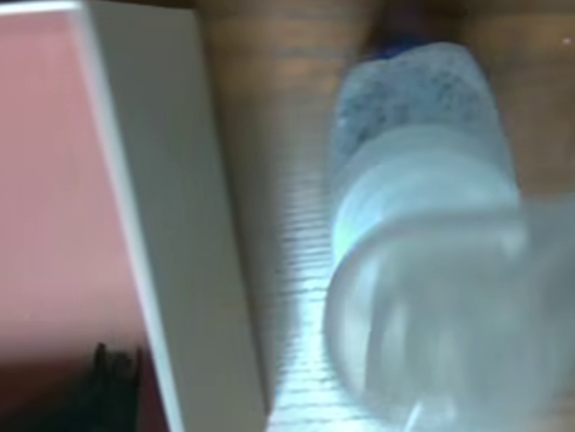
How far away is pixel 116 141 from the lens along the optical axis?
0.503ft

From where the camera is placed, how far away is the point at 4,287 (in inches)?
11.02

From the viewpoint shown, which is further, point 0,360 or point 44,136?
point 0,360

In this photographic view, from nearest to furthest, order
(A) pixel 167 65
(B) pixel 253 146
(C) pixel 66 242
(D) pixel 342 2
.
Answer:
(A) pixel 167 65
(D) pixel 342 2
(B) pixel 253 146
(C) pixel 66 242

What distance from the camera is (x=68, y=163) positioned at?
0.256m

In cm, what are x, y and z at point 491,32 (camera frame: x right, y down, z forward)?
(8.0, -7.2, 21.0)

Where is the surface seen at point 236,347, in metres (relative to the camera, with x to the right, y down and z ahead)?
(-0.020, 0.054, 0.240)

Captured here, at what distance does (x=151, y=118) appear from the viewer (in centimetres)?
17.5

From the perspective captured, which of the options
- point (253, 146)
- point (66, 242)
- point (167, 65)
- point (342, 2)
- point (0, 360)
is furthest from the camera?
point (0, 360)

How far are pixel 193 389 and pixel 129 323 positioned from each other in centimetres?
9.7

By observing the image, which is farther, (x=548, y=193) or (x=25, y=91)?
(x=25, y=91)

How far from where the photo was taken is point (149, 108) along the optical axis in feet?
0.572

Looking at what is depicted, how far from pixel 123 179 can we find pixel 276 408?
0.165 meters

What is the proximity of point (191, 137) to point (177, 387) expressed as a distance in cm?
8.6

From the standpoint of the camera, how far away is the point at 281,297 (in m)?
0.260

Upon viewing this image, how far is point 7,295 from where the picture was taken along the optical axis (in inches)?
11.06

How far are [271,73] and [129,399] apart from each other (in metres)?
0.158

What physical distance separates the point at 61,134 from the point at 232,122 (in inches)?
2.86

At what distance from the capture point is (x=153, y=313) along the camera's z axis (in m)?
0.166

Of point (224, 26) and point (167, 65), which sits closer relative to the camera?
point (167, 65)

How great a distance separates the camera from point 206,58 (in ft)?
0.761

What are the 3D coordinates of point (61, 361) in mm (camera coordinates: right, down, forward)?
(-104, 68, 288)

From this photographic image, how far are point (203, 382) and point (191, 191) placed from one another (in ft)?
0.213
